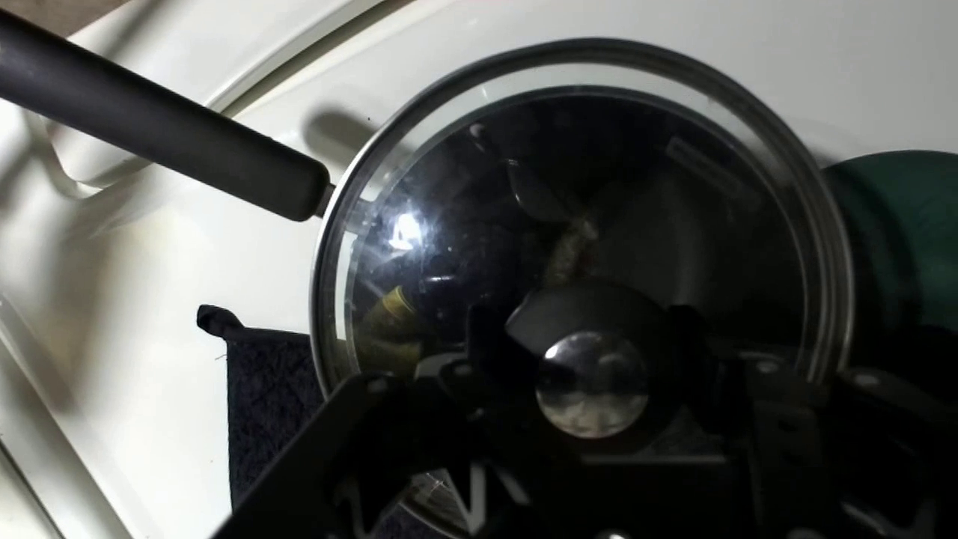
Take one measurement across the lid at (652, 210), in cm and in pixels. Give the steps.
Actual size ~ 17.5 cm
Edges: (326, 217), (834, 207)
Size in the image = sqrt((834 - 326)**2 + (217 - 207)**2) = 508 px
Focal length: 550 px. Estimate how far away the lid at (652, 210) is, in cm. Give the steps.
Distance from the camera = focal length * actual size / size in the image = 550 * 17.5 / 508 = 18.9 cm
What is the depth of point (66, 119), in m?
0.206
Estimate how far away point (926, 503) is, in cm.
10.1
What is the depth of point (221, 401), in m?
0.368
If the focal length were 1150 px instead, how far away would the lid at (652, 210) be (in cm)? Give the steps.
Distance from the camera = focal length * actual size / size in the image = 1150 * 17.5 / 508 = 39.6 cm
